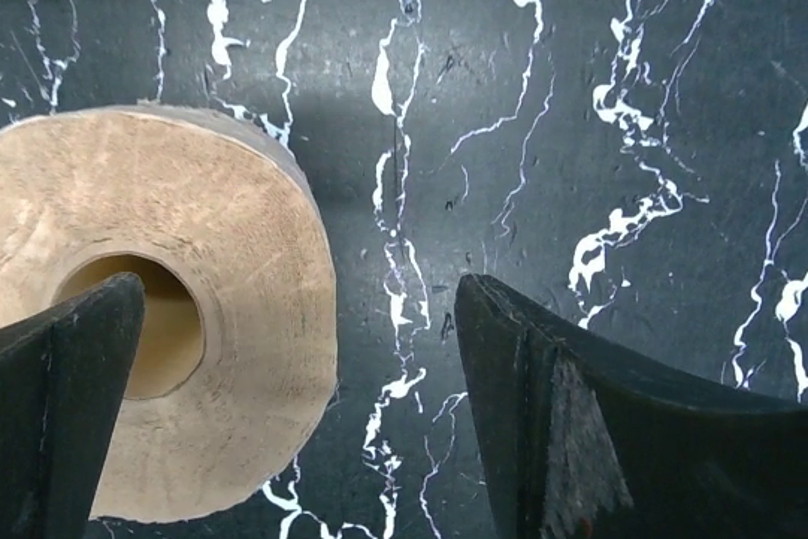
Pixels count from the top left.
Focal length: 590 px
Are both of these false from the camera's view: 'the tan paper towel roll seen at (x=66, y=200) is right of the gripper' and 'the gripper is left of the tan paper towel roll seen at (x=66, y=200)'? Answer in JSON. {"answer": "yes"}
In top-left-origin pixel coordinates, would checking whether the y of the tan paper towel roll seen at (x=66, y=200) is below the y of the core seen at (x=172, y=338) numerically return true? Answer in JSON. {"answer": "yes"}
